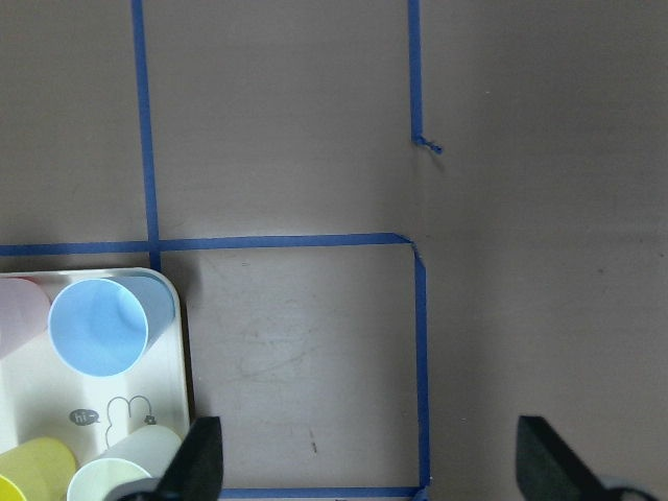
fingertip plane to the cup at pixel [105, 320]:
10.3 inches.
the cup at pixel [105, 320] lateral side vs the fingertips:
Left.
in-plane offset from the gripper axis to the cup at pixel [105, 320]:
8.5 inches to the left, 1.3 inches down.
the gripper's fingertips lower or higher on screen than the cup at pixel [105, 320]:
Lower.
